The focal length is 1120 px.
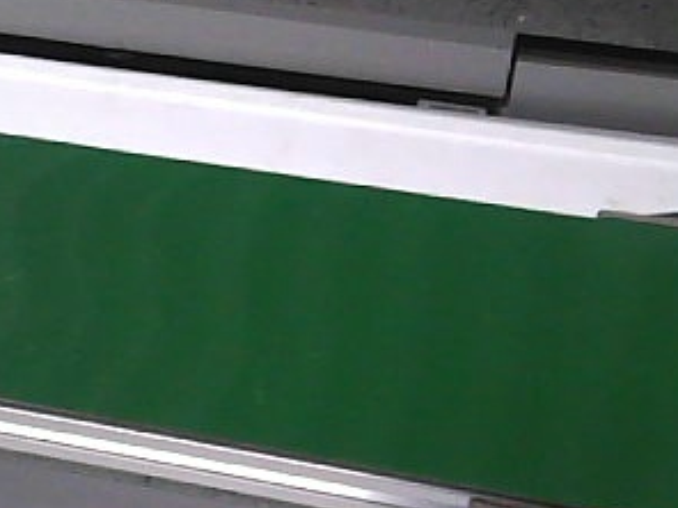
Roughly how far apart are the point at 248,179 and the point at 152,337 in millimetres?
100

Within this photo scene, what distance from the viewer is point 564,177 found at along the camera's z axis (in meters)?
0.589

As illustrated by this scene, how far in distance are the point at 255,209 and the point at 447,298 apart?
3.37 inches

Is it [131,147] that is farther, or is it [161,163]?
[131,147]

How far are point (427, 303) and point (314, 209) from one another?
0.219 ft

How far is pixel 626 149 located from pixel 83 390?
362 millimetres

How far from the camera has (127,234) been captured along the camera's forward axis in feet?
1.376

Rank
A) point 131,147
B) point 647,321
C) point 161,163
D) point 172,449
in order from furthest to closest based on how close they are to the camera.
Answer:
point 131,147
point 161,163
point 647,321
point 172,449

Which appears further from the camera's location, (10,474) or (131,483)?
(10,474)

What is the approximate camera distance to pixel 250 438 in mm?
343

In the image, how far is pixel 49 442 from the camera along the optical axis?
34.6cm

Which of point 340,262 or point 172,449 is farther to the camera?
point 340,262

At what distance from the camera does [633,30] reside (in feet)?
1.889

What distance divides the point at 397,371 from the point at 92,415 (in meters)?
0.099

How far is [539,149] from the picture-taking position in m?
0.609

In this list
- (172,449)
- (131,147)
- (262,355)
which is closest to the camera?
(172,449)

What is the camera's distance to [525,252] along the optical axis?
424mm

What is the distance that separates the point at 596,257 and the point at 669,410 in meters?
0.079

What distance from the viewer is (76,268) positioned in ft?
1.314

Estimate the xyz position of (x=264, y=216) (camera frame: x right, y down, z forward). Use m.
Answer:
(-0.029, -0.014, 0.433)

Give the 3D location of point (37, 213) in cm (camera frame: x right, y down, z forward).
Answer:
(-11.5, -1.5, 42.5)

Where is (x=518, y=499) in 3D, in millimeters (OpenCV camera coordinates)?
(52, 72, 330)

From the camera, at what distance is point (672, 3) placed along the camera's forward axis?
1.849 feet
